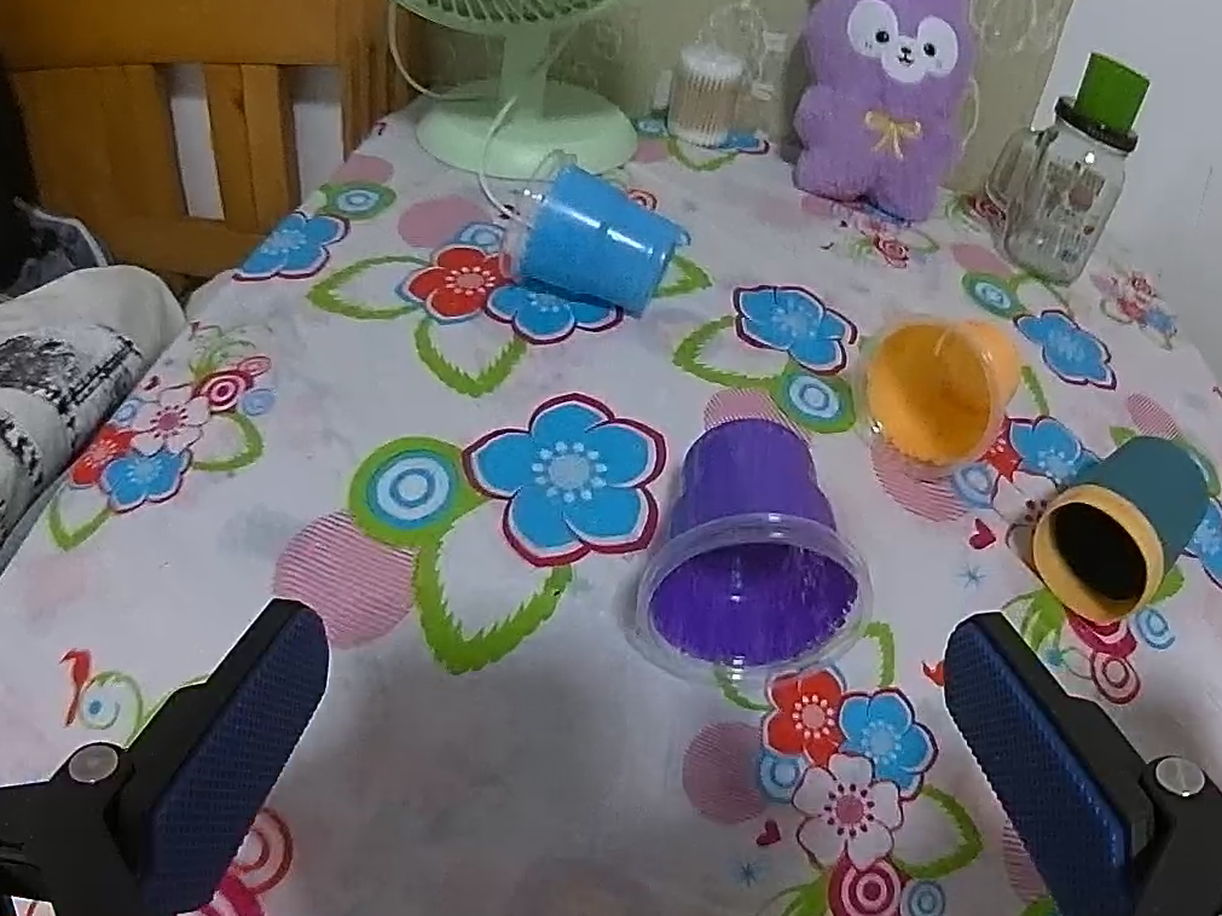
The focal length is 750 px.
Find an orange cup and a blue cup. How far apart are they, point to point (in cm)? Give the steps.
Orange cup: at (939, 388), depth ≈ 36.1 cm
Blue cup: at (595, 255), depth ≈ 37.8 cm
Difference in the image plane ≈ 19.0 cm
Depth difference = 37.8 − 36.1 = 1.7 cm
Straight-line distance = √(difference in the image plane² + depth difference²) = √(19.0² + 1.7²) = 19.1 cm
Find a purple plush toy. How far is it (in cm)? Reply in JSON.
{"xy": [885, 83], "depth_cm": 50.6}
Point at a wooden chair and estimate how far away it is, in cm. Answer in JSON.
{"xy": [164, 96], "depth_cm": 63.8}
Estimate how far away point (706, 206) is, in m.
0.522
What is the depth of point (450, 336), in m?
0.374
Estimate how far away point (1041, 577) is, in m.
0.306
